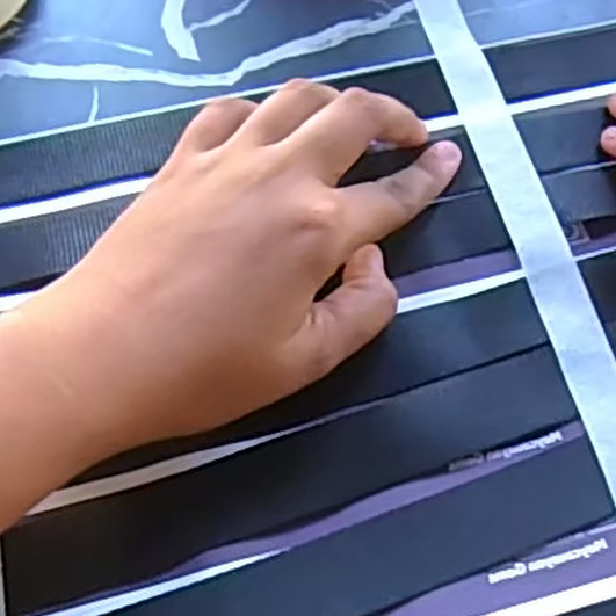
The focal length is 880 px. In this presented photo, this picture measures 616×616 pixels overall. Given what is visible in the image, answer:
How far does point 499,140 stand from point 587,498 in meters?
0.14

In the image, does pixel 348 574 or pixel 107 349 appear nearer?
pixel 107 349

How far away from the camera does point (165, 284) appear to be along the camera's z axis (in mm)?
254

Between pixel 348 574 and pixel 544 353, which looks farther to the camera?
pixel 544 353

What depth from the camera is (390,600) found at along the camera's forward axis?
26.7 cm

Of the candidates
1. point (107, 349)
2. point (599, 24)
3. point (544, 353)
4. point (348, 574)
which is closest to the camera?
point (107, 349)

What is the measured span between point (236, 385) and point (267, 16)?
0.17m

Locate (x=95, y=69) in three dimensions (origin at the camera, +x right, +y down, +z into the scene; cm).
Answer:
(-8.5, -9.6, 34.7)

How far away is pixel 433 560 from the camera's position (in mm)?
272

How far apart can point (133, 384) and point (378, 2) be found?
206 mm

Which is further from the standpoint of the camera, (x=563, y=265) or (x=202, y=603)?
(x=563, y=265)

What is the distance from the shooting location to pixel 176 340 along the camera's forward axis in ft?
0.83

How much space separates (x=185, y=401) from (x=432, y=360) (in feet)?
0.29

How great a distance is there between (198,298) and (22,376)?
52 millimetres

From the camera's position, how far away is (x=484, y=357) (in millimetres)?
300

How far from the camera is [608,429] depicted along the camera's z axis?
0.947 ft

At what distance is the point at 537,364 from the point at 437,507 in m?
0.06

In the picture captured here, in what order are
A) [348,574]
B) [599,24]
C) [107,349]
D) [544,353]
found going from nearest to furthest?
[107,349], [348,574], [544,353], [599,24]

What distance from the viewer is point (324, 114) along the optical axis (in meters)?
0.28

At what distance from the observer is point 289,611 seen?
10.43 inches

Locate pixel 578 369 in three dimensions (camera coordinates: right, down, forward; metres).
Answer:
(0.090, 0.020, 0.297)

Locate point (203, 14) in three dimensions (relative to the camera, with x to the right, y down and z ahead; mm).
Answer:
(-44, -122, 359)

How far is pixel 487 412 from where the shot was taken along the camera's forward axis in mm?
293
